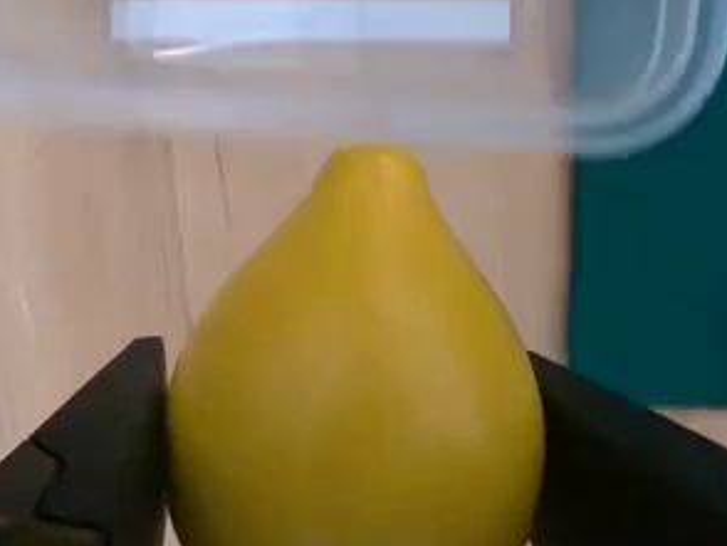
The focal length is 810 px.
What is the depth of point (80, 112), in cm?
24.0
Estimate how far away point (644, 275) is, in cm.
22.6
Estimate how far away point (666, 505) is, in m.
0.075
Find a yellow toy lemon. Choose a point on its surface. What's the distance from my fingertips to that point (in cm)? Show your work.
Where the fingertips would meet: at (343, 384), depth ≈ 10.9 cm
Yellow toy lemon: at (352, 443), depth ≈ 8.0 cm
Ahead = object depth - fingertip depth = 8.0 - 10.9 = -2.9 cm
Right of the fingertips ≈ -0.2 cm
Down from the fingertips ≈ 0.1 cm
Straight-line distance = √(ahead² + right² + down²) = √((-2.9)² + (-0.2)² + 0.1²) = 2.9 cm
